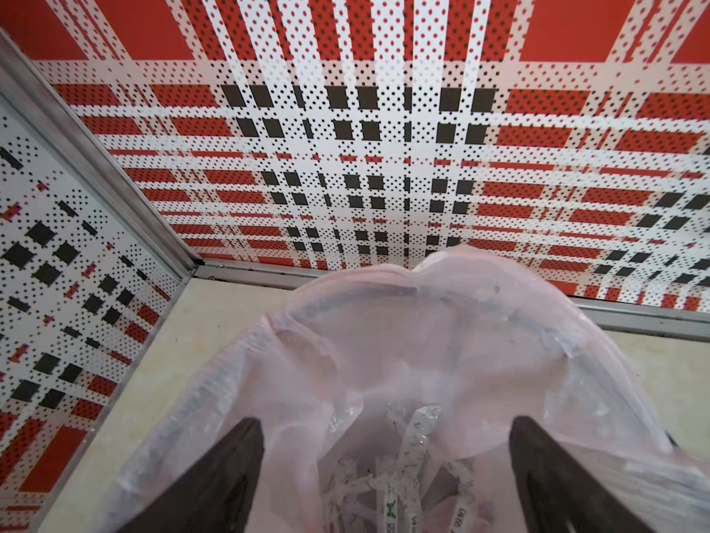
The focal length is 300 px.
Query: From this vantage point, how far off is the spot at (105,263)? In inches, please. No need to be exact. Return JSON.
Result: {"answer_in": 18}
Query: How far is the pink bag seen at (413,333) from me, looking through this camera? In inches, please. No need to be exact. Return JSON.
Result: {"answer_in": 7}
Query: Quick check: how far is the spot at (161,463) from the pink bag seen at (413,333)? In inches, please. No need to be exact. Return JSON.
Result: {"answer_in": 5}
